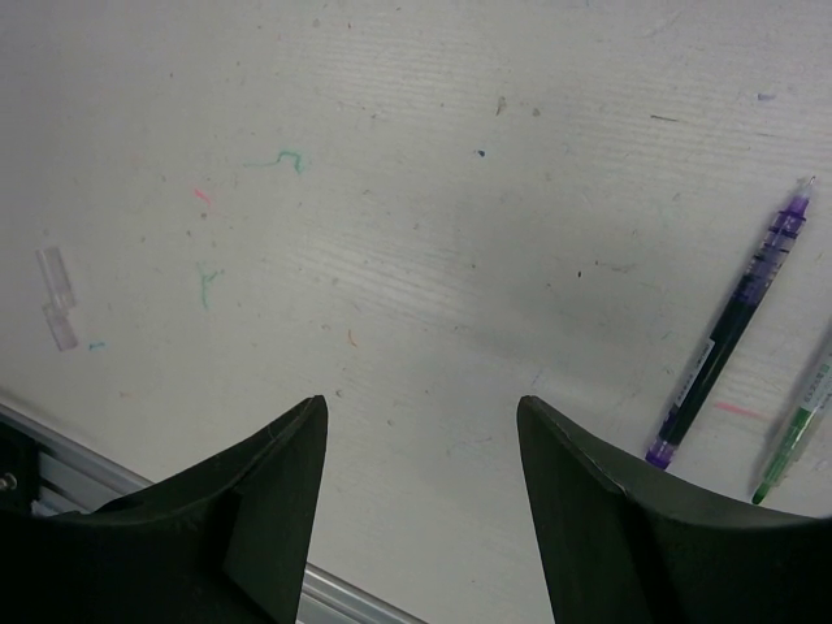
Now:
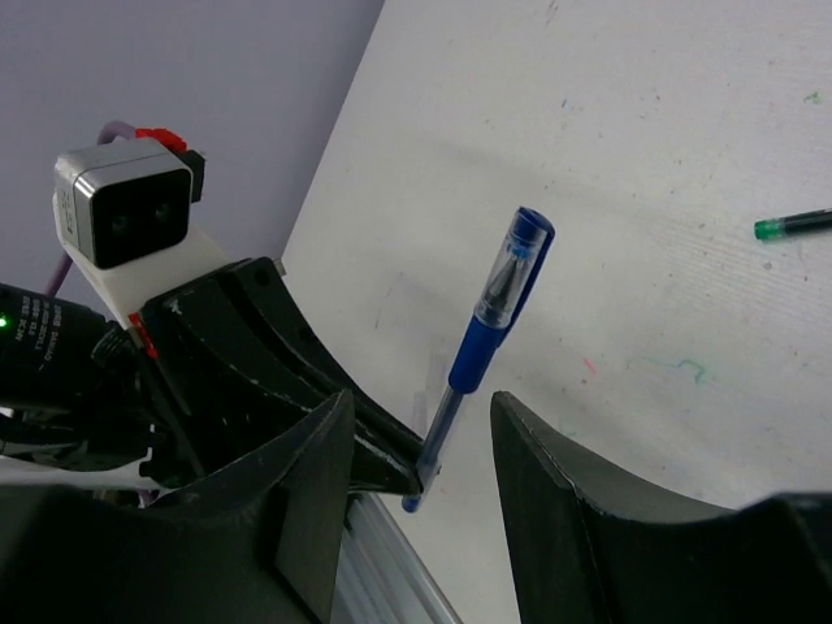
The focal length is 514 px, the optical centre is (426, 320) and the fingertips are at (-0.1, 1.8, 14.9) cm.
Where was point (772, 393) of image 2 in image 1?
[358, 155]
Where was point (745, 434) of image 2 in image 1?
[351, 206]
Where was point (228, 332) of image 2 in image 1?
out of view
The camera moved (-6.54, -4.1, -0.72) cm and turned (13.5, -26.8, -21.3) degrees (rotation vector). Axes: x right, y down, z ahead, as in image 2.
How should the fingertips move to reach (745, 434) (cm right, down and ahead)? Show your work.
Same point in image 1: (351, 206)
Lens distortion: small
With the camera's turn undone = (351, 206) rotated by (-13.5, 26.8, 21.3) degrees = (618, 352)
Disparity in x = 618 - 745 = -127 px
Pixels from centre = 618 - 426 = 192 px
Depth = (focal length × move right - pixels from centre × move ahead) / disparity = (514 × (-6.54) - 192 × (-0.72)) / (-127) = (-3361.56 - (-138.24)) / (-127) = -3223.32 / (-127) = 25.4 cm
Right of the camera ≈ 16.0 cm
Down from the camera ≈ 5.8 cm
Offset = (right, down, depth) - fingertips = (16.0, 5.8, 25.4) - (-0.1, 1.8, 14.9) = (16.1, 4.0, 10.5) cm
Between the fingers? no
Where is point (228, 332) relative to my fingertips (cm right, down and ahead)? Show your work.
Same point in image 1: out of view, so can't triangulate
Estimated depth ≈ 20.8 cm
Right of the camera = (x - centre x) × depth / focal length = (228 - 426) × 20.8 / 514 = -8.0 cm
Down from the camera = (y - centre y) × depth / focal length = (332 - 320) × 20.8 / 514 = 0.5 cm
Offset = (right, down, depth) - fingertips = (-8.0, 0.5, 20.8) - (-0.1, 1.8, 14.9) = (-7.9, -1.3, 5.9) cm
Between the fingers? no
